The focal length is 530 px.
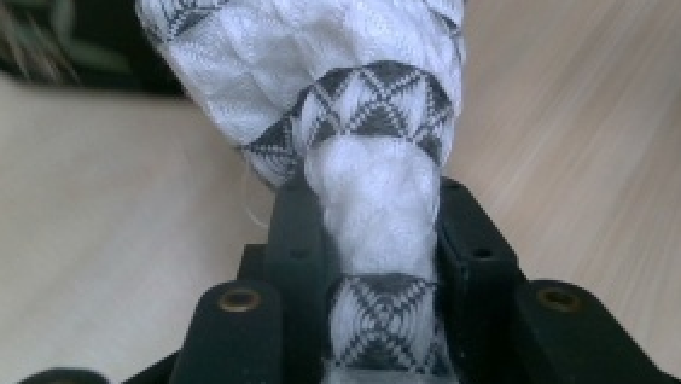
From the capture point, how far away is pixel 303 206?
84 mm

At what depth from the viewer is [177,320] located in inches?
6.09

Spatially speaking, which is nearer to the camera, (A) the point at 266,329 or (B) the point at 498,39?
(A) the point at 266,329

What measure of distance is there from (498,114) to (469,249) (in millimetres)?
141

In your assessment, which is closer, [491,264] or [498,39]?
[491,264]

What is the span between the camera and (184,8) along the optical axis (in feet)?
0.26

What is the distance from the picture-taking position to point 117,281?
0.511ft

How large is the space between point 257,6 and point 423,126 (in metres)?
0.03

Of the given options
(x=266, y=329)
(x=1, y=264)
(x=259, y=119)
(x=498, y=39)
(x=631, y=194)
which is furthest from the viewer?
(x=498, y=39)

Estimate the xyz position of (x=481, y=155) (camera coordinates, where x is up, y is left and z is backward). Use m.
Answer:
(0.014, -0.052, -0.198)

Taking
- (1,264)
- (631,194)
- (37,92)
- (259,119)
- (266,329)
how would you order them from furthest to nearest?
(631,194) → (37,92) → (1,264) → (259,119) → (266,329)

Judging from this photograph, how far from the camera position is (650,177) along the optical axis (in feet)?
0.68

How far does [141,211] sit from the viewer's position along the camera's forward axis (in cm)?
16.6

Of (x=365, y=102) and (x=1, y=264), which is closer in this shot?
(x=365, y=102)

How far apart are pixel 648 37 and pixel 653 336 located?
0.448ft

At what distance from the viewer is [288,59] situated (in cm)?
8.2

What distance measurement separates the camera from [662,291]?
0.617 feet

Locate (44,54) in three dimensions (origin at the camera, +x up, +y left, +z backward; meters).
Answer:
(0.045, 0.097, -0.167)

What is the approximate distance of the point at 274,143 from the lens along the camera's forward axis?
0.09 meters

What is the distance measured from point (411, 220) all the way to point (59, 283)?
0.12 metres

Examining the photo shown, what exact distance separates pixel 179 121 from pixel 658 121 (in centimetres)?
19.1

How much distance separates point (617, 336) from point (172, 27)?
75 millimetres

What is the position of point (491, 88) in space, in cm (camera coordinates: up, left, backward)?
(4.2, -6.0, -21.2)
